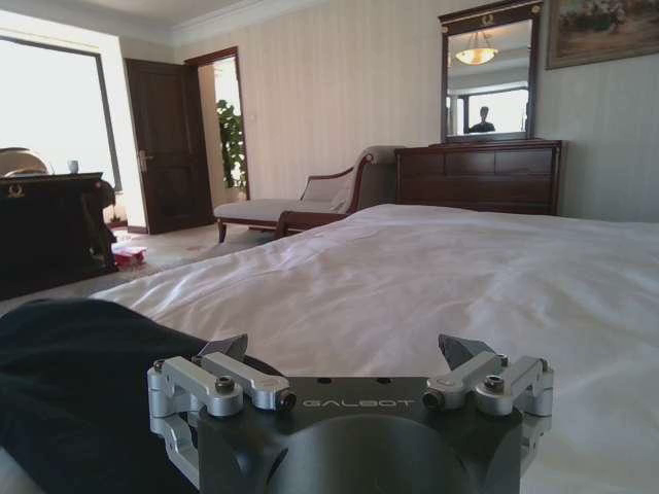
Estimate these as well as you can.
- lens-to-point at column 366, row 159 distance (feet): 10.0
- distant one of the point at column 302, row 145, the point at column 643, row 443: point at column 302, row 145
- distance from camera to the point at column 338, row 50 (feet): 12.5
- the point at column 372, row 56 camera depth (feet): 11.9
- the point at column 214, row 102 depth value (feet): 17.2
